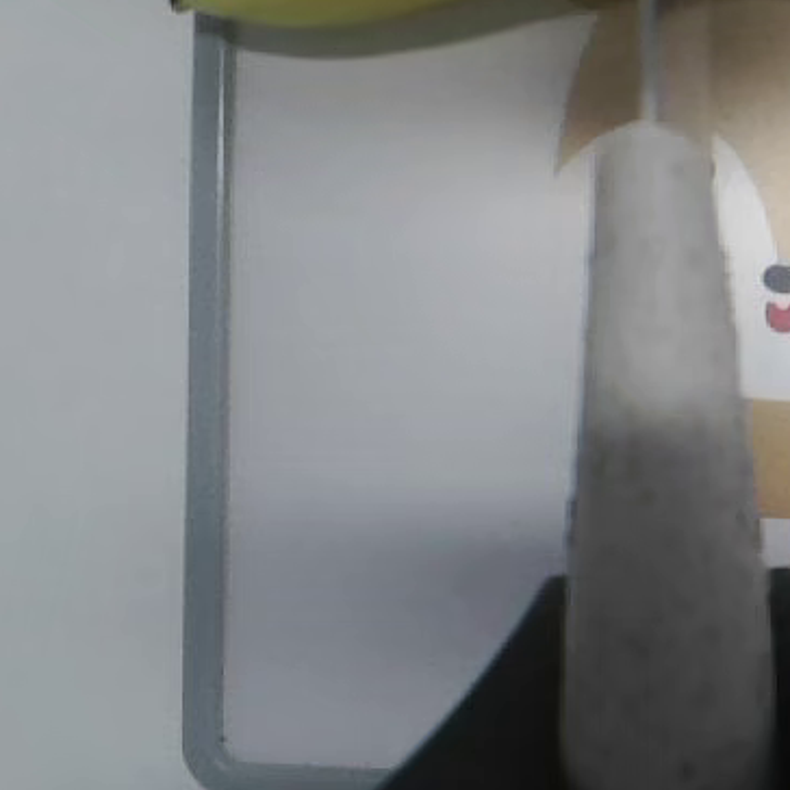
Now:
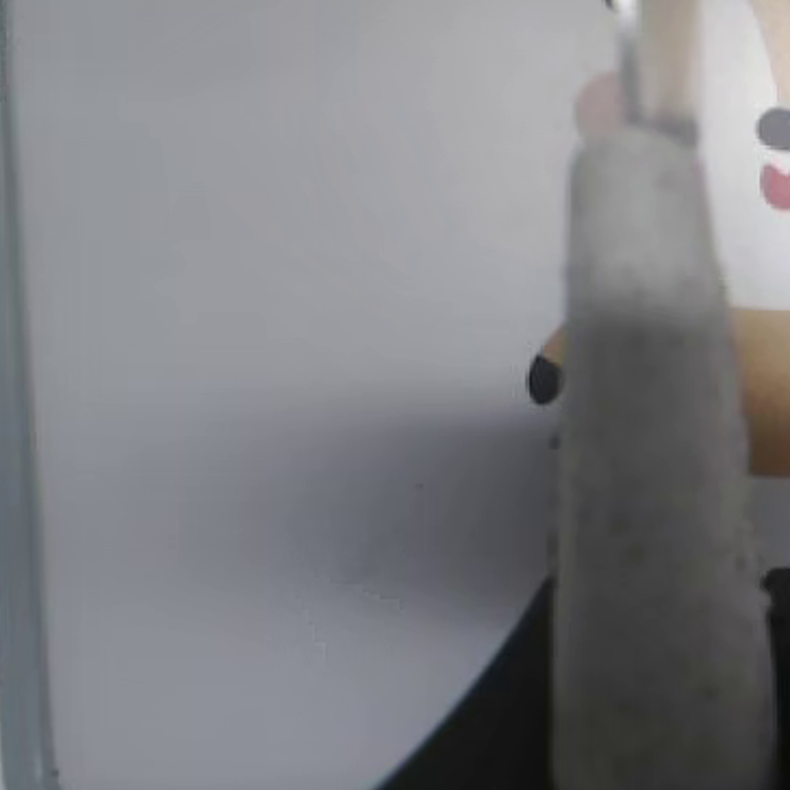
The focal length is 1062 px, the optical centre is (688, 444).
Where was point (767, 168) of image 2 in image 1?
[769, 304]
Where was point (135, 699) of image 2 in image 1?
[290, 683]
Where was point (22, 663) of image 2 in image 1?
[202, 656]
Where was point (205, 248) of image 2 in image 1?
[369, 351]
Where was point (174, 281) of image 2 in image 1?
[345, 373]
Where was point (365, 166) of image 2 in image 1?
[489, 296]
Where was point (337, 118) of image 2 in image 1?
[471, 263]
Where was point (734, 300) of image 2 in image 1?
[746, 393]
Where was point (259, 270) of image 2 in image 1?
[407, 366]
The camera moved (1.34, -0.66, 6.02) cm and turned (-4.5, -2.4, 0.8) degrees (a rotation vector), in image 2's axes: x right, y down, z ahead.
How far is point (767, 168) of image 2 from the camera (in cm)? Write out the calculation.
Same point in image 1: (769, 304)
Lens distortion: small
With the camera's turn undone = (769, 304) rotated by (4.5, 2.4, -0.8) degrees = (813, 216)
Shift in y = 216 - 168 = 48 px
Pixels from centre = 216 - 444 = -228 px
Depth = (focal length * move down - pixels from centre * move ahead) / shift = (1062 * (-0.66) - (-228) * 6.02) / 48 = (-700.92 - (-1372.56)) / 48 = 671.64 / 48 = 14.0 cm
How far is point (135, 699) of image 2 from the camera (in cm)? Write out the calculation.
Same point in image 1: (290, 683)
Lens distortion: small
With the camera's turn undone = (290, 683) rotated by (4.5, 2.4, -0.8) degrees = (348, 599)
Shift in x = 348 - 135 = 213 px
Pixels from centre = 348 - 688 = -340 px
Depth = (focal length * move right - pixels from centre * move ahead) / shift = (1062 * 1.34 - (-340) * 6.02) / 213 = (1423.08 - (-2046.8)) / 213 = 3469.88 / 213 = 16.3 cm
